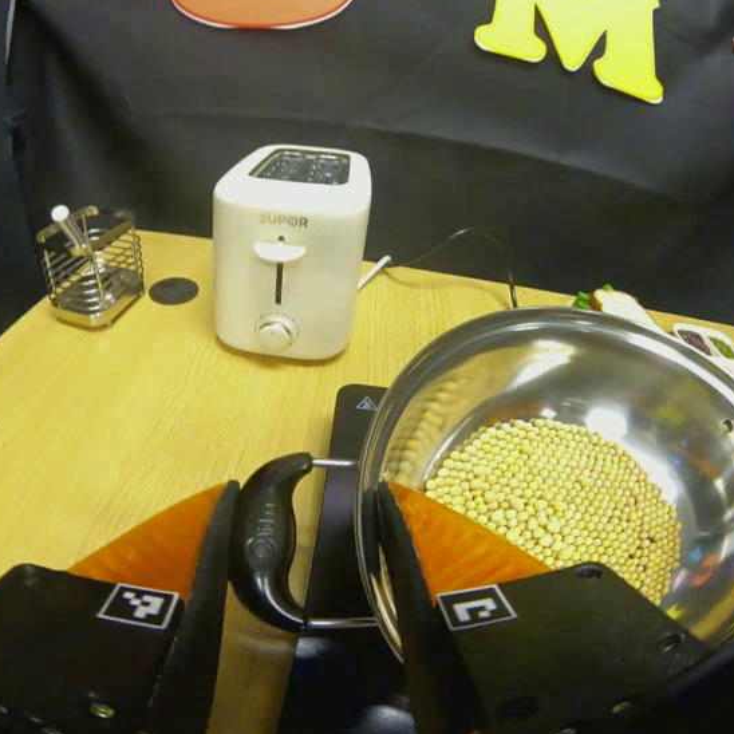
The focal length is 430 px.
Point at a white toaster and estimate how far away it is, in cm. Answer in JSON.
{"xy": [291, 204], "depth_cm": 28.8}
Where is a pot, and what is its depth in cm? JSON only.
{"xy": [565, 364], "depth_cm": 22.5}
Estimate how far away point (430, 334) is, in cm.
43.5
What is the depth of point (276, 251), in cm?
29.7
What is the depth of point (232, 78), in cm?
49.6
